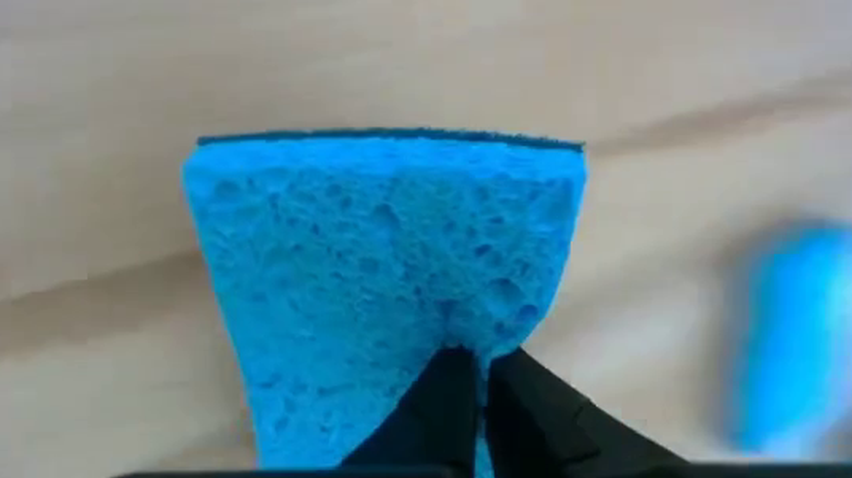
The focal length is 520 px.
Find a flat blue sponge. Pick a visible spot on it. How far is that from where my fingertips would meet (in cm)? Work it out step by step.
Where the fingertips would meet: pixel (470, 355), depth ≈ 11.0 cm
Flat blue sponge: pixel (385, 246), depth ≈ 8.6 cm
Forward = object depth − fingertip depth = 8.6 − 11.0 = -2.4 cm
Right of the fingertips ≈ -1.6 cm
Down from the fingertips ≈ -2.2 cm
Distance = √(forward² + right² + down²) = √((-2.4)² + (-1.6)² + (-2.2)²) = 3.6 cm
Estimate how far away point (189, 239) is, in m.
0.110
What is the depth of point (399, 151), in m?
0.082
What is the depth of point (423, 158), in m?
0.081
